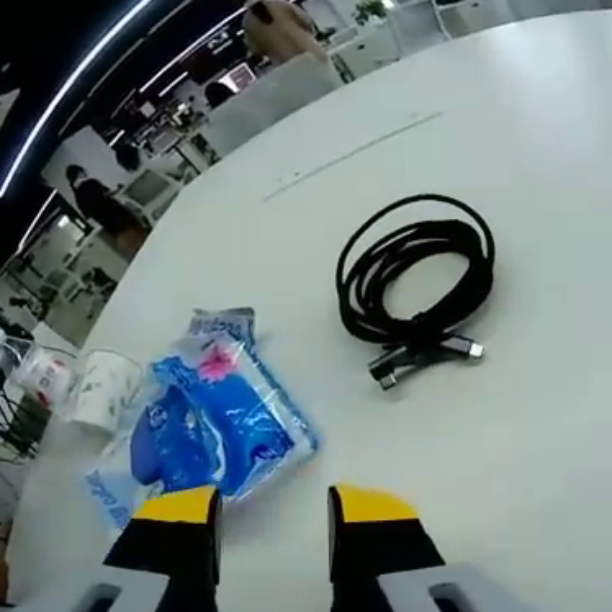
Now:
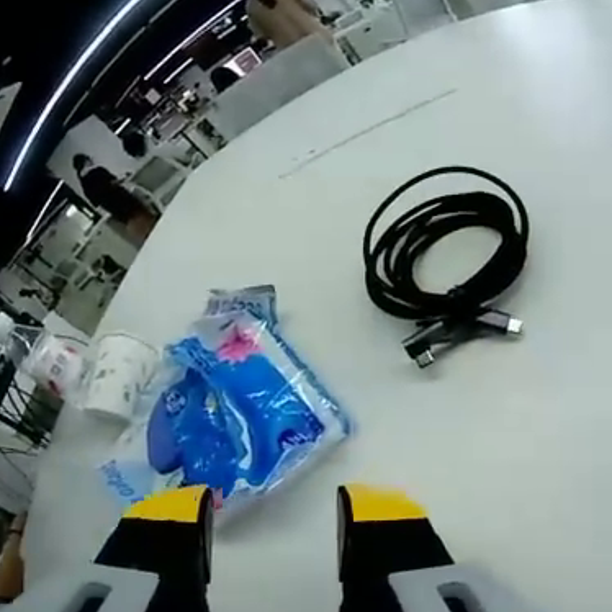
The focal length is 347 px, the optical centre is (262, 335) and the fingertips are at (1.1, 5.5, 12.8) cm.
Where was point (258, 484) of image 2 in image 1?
[230, 495]
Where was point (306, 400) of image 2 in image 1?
[278, 417]
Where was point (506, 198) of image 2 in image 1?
[475, 226]
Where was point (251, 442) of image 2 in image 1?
[225, 456]
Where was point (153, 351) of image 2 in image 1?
[137, 367]
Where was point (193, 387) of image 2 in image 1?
[175, 403]
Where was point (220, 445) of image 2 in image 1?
[198, 459]
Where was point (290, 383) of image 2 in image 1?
[264, 402]
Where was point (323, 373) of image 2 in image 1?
[295, 393]
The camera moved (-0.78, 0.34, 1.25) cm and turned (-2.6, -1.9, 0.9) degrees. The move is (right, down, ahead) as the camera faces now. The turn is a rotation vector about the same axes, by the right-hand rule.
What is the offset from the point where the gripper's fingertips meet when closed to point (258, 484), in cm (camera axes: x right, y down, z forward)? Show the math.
Match in image 1: (230, 495)
Lens distortion: too large to triangulate
Depth by eye ~ 14.8 cm
Right of the camera ~ -0.2 cm
Down from the camera ~ 6.8 cm
Offset = (right, down, depth) - fingertips = (-0.2, 6.8, 14.8) - (1.1, 5.5, 12.8) = (-1.3, 1.3, 2.0) cm
Between the fingers? no
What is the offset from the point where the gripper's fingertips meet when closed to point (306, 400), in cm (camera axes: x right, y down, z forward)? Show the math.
Match in image 1: (278, 417)
Lens distortion: too large to triangulate
Depth by eye ~ 18.4 cm
Right of the camera = (x - centre x) * depth / focal length = (306 - 262) * 18.4 / 347 = 2.3 cm
Down from the camera = (y - centre y) * depth / focal length = (400 - 335) * 18.4 / 347 = 3.4 cm
Offset = (right, down, depth) - fingertips = (2.3, 3.4, 18.4) - (1.1, 5.5, 12.8) = (1.2, -2.1, 5.6) cm
Between the fingers? no
